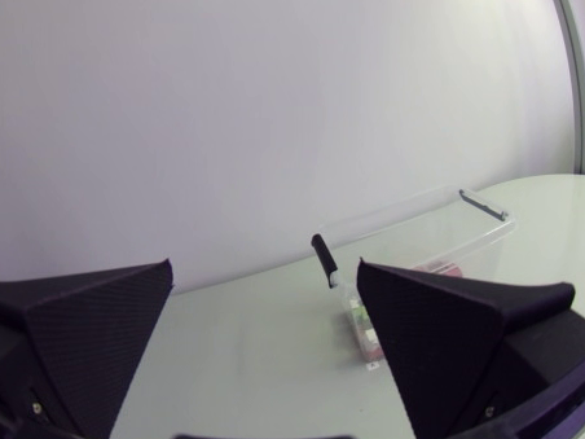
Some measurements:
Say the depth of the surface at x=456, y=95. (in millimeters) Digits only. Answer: 690
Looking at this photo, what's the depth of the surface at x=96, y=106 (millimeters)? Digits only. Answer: 525
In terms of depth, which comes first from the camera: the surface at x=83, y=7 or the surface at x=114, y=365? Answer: surface at x=114, y=365
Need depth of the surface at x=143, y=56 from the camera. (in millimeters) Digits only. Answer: 510
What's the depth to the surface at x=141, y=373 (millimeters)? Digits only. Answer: 459
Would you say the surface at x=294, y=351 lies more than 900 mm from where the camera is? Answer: no
